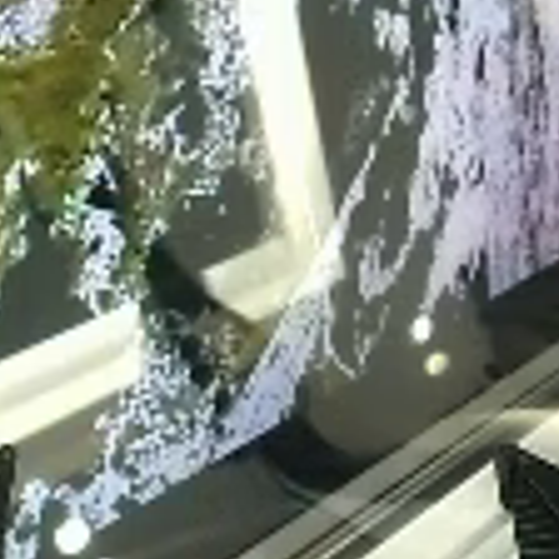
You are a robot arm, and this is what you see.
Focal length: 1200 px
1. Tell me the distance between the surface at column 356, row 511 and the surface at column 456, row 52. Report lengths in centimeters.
16.2cm
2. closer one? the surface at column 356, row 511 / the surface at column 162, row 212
the surface at column 162, row 212
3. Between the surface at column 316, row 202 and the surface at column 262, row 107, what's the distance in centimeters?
4.0cm
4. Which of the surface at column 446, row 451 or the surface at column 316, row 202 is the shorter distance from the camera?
the surface at column 316, row 202
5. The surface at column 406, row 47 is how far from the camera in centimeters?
39.7cm
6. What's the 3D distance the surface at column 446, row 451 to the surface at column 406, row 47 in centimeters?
15.0cm
